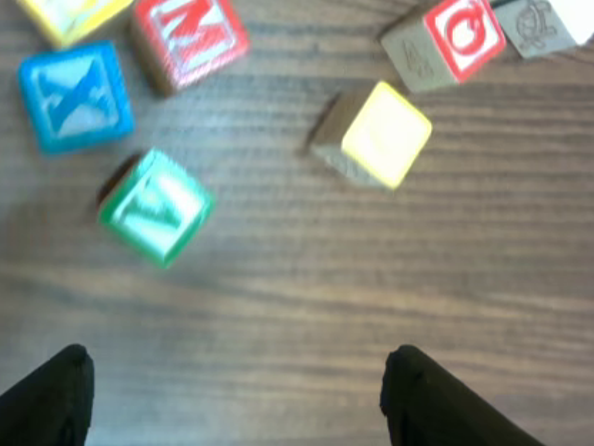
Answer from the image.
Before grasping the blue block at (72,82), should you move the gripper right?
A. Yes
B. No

B

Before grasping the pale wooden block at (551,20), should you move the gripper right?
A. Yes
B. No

A

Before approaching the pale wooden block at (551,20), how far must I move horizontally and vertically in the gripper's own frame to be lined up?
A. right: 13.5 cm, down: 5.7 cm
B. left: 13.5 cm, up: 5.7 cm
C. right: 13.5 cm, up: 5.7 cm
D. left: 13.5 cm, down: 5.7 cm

C

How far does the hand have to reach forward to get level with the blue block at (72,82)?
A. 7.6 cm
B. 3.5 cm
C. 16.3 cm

A

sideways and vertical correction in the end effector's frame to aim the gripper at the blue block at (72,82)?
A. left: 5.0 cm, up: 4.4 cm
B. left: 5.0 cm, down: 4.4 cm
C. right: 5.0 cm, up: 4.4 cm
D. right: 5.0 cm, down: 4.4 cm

A

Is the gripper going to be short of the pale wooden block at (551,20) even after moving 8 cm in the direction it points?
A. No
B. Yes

B

